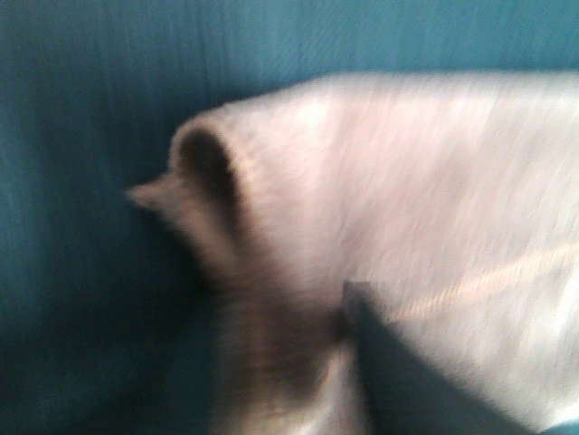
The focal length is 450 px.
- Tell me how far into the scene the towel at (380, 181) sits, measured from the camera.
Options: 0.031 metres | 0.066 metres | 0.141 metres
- 0.141 metres
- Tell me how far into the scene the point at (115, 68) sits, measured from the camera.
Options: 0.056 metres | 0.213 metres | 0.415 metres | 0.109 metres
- 0.109 metres
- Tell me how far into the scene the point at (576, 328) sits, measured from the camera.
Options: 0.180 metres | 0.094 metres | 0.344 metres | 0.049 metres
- 0.180 metres
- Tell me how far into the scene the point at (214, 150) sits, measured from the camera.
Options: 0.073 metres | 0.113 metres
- 0.113 metres
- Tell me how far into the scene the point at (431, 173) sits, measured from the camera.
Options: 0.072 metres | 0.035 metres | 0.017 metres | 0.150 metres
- 0.150 metres
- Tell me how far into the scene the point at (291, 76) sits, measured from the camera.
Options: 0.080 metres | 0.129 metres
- 0.129 metres
